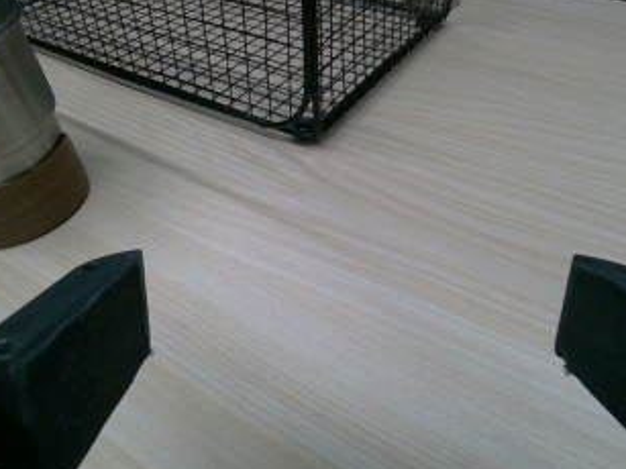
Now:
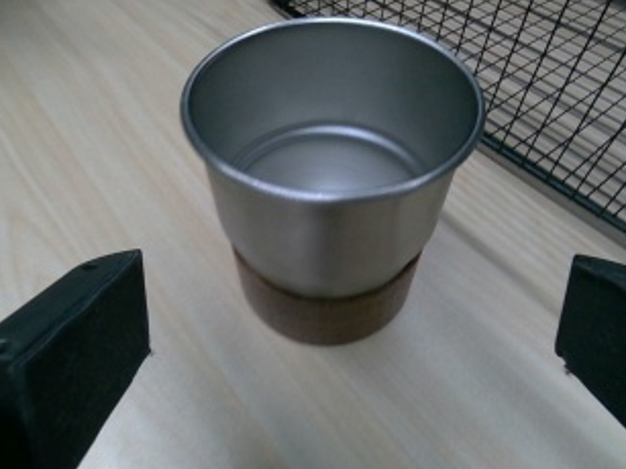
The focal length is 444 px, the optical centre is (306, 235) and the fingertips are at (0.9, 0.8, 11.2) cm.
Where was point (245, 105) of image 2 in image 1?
out of view
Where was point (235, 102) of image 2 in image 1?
out of view
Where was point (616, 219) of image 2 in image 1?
[240, 112]
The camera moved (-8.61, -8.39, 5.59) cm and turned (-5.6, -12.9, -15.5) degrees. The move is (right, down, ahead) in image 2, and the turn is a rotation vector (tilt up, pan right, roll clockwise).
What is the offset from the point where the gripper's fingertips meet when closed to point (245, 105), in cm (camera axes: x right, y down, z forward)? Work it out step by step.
Match in image 1: out of view, so can't triangulate
Estimated depth ≈ 14.5 cm
Right of the camera = (x − centre x) × depth ÷ focal length = (245 − 306) × 14.5 ÷ 444 = -2.0 cm
Down from the camera = (y − centre y) × depth ÷ focal length = (105 − 235) × 14.5 ÷ 444 = -4.2 cm
Offset = (right, down, depth) − fingertips = (-2.0, -4.2, 14.5) − (0.9, 0.8, 11.2) = (-2.9, -5.0, 3.3) cm
Would closing now pinch that exact spot? no
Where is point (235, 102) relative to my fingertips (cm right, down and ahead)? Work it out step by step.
Match in image 1: out of view, so can't triangulate
Estimated depth ≈ 14.1 cm
Right of the camera = (x − centre x) × depth ÷ focal length = (235 − 306) × 14.1 ÷ 444 = -2.3 cm
Down from the camera = (y − centre y) × depth ÷ focal length = (102 − 235) × 14.1 ÷ 444 = -4.2 cm
Offset = (right, down, depth) − fingertips = (-2.3, -4.2, 14.1) − (0.9, 0.8, 11.2) = (-3.2, -5.0, 2.9) cm
Would closing now pinch that exact spot? no
